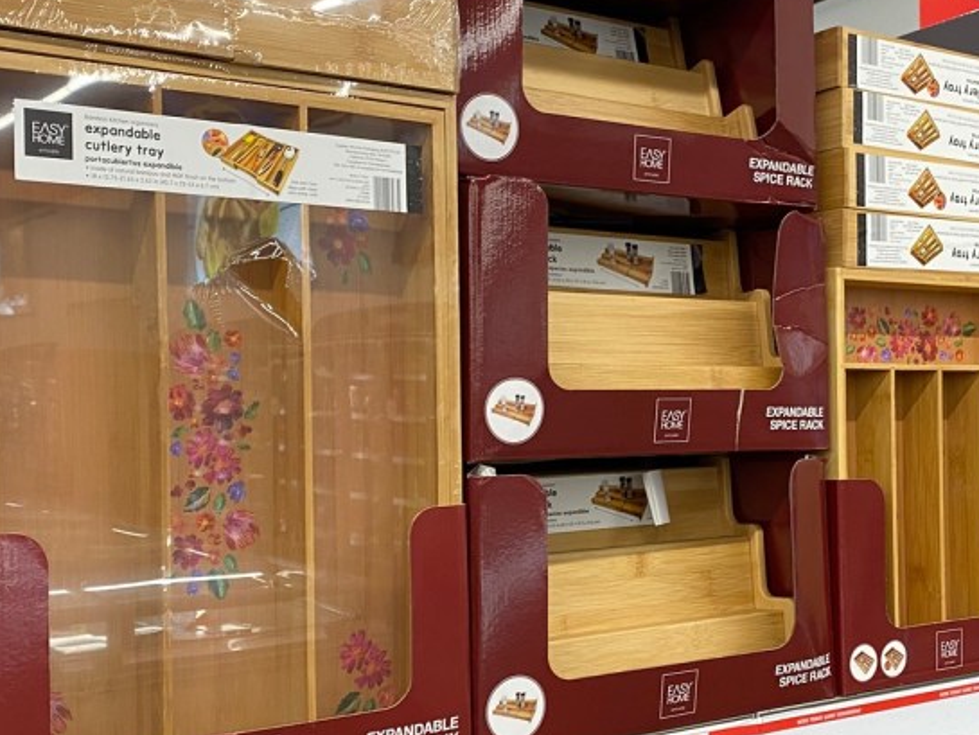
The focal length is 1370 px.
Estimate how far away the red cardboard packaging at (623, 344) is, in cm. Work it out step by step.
Edges: (462, 321), (827, 321)
True span ≈ 32.3 cm
Span in the image = 827 - 462 = 365 px
Distance = focal length · true span / span in the image = 1370 · 32.3 / 365 = 121.2 cm
